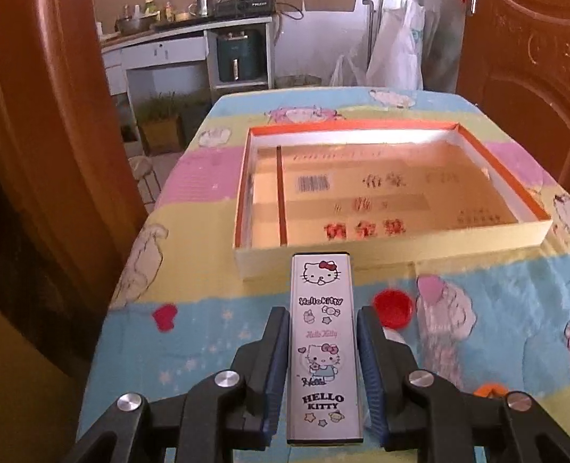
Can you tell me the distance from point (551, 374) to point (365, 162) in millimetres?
300

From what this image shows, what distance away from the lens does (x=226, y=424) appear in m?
0.066

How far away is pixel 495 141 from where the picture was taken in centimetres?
43.8

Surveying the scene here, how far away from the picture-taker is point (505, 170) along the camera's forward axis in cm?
30.9

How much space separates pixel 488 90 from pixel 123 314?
3.527ft

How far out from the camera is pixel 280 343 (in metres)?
0.102

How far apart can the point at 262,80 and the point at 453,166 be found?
60.73 inches

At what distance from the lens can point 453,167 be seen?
0.355 meters

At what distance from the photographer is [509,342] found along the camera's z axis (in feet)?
0.621

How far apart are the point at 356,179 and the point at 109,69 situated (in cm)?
180.4

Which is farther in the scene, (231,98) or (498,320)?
(231,98)

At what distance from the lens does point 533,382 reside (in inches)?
6.34

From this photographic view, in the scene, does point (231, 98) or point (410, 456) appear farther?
point (231, 98)

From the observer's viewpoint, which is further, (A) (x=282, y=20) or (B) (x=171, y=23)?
(A) (x=282, y=20)

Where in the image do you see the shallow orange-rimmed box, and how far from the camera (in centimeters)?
(514, 184), 29.4 centimeters

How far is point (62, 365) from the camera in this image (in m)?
0.194

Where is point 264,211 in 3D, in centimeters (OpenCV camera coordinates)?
(-2.0, -1.9, 32.1)

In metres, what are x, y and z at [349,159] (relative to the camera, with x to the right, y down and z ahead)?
(0.077, -0.087, 0.383)

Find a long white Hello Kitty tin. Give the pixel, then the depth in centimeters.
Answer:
(323, 339), 11.1 centimeters
